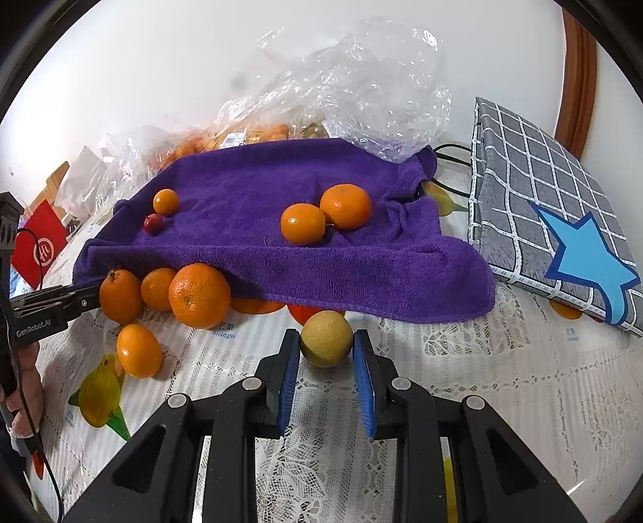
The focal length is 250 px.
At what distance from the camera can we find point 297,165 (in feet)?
0.94

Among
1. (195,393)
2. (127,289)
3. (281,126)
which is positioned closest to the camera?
(195,393)

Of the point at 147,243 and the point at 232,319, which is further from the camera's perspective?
the point at 147,243

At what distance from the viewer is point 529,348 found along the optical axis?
11.3cm

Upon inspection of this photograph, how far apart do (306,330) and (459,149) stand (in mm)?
363

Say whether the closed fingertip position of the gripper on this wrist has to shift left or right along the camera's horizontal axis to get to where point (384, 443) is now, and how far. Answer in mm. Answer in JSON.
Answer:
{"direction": "right", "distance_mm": 27}

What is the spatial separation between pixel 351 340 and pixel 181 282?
0.10 metres

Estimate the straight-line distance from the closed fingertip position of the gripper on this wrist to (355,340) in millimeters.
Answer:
22

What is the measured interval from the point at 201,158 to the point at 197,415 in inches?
13.68

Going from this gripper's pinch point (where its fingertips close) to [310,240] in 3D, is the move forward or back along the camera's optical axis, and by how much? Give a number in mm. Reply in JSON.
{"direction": "forward", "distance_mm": 47}

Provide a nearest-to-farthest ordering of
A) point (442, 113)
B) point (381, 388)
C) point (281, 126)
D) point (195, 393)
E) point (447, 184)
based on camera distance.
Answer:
point (381, 388) → point (195, 393) → point (442, 113) → point (447, 184) → point (281, 126)

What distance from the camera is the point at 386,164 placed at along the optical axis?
9.46 inches

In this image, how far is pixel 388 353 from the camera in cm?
12.9

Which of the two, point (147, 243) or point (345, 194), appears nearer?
point (345, 194)

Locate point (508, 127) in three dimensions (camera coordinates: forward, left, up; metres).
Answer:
(0.227, -0.254, 0.203)

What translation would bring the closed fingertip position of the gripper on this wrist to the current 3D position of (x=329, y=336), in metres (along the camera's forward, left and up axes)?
(-0.018, -0.001, 0.008)

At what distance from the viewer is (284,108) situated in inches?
13.69

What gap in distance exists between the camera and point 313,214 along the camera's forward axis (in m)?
0.17

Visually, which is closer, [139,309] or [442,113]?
[139,309]

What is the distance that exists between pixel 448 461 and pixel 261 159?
0.35 metres

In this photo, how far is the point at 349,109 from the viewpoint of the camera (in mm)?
275

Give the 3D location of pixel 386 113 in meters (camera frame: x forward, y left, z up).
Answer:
(0.257, -0.075, 0.200)

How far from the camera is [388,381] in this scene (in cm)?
8.0

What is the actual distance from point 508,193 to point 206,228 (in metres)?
0.31

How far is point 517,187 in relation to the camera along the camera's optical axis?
0.647ft

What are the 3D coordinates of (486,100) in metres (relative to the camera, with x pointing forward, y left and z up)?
(0.255, -0.251, 0.270)

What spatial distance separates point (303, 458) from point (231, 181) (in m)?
0.30
